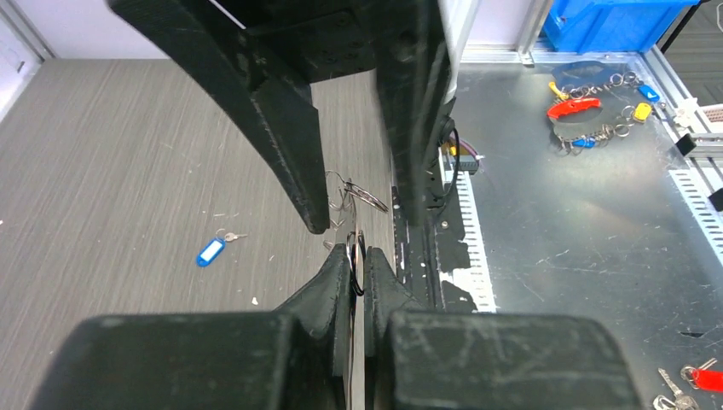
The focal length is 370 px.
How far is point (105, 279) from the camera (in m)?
0.506
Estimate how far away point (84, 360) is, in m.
0.032
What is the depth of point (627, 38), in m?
0.748
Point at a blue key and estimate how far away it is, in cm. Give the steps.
Position in the image: (209, 252)
Edges: (198, 265), (223, 238)
Size in pixels = sqrt((223 - 198)^2 + (265 - 238)^2) = 37 px
Actual size: about 5.0 cm
Depth = focal length * actual size / size in pixels = 370 * 5.0 / 37 = 50.0 cm
